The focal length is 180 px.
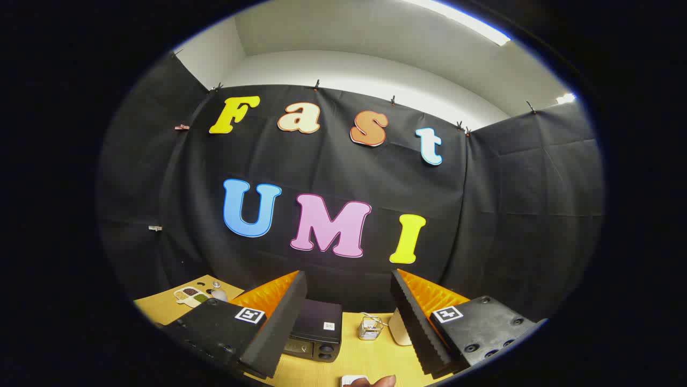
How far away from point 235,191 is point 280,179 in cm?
23.6

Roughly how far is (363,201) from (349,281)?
1.450 feet

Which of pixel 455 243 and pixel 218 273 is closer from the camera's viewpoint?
pixel 218 273

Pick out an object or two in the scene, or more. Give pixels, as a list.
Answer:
- yellow table (371, 360)
- lit ceiling strip (461, 21)
- small wire basket (371, 327)
- white divided tray (190, 295)

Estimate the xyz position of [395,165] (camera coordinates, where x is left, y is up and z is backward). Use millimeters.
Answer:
(-244, 206, -865)

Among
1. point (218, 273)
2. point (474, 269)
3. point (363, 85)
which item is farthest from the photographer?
point (363, 85)

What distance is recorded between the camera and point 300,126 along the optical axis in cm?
80.5

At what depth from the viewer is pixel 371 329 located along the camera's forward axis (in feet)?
1.57

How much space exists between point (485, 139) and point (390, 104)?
70.5cm

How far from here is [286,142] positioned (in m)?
0.78

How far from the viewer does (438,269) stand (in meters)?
0.84

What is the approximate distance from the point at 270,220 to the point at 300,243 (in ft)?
0.59

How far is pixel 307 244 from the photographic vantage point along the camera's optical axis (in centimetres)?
74.0

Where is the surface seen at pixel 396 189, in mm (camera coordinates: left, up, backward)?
(-237, 64, -846)

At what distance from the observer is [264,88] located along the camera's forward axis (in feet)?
2.62

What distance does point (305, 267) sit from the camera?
0.72 m

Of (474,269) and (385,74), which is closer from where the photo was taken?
(474,269)

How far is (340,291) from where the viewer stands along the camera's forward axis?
0.73m
